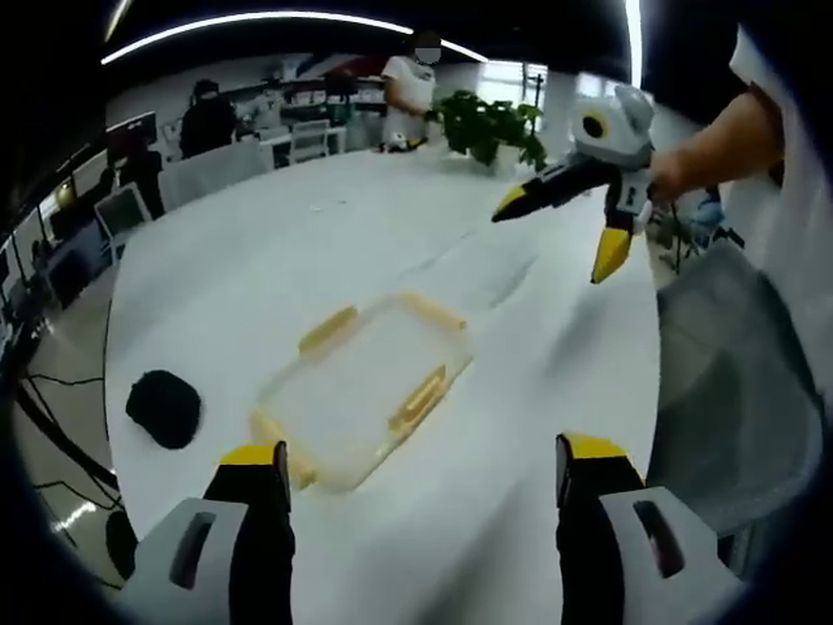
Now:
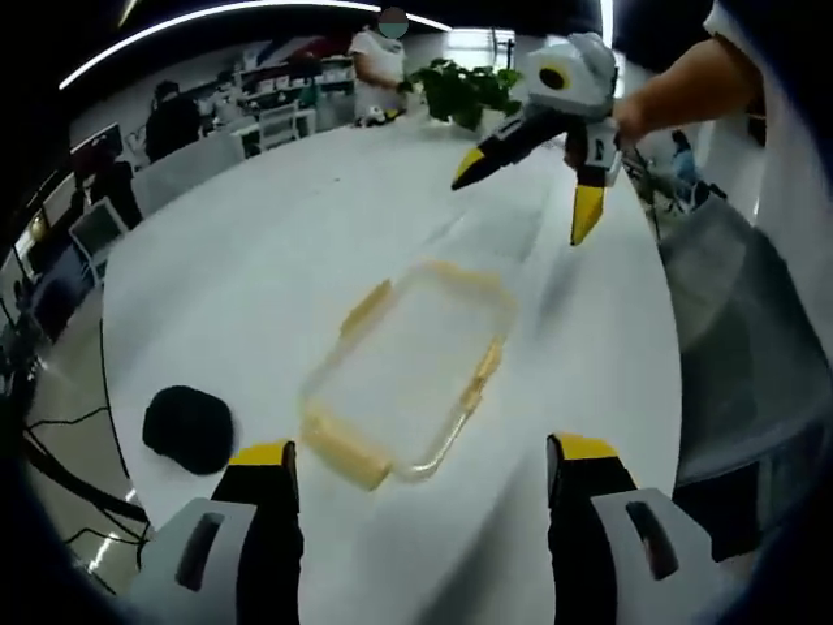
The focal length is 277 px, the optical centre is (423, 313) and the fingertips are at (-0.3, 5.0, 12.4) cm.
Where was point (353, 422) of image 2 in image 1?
[295, 429]
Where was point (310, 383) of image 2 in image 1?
[269, 387]
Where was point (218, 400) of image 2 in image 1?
[192, 389]
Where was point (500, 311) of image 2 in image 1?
[458, 348]
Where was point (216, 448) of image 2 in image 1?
[182, 427]
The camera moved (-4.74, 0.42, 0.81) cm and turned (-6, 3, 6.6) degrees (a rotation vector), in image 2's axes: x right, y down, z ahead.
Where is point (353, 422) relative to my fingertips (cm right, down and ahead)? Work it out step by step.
Same point in image 1: (295, 429)
Lens distortion: too large to triangulate
Depth by eye ≈ 17.3 cm
Right of the camera ≈ -4.7 cm
Down from the camera ≈ 7.4 cm
Offset = (right, down, depth) - fingertips = (-4.7, 7.4, 17.3) - (-0.3, 5.0, 12.4) = (-4.4, 2.4, 4.9) cm
Between the fingers? no
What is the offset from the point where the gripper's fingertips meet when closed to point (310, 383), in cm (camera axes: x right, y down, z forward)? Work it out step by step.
Same point in image 1: (269, 387)
Lens distortion: too large to triangulate
Depth by eye ≈ 19.1 cm
Right of the camera ≈ -8.5 cm
Down from the camera ≈ 5.2 cm
Offset = (right, down, depth) - fingertips = (-8.5, 5.2, 19.1) - (-0.3, 5.0, 12.4) = (-8.2, 0.2, 6.7) cm
Between the fingers? no
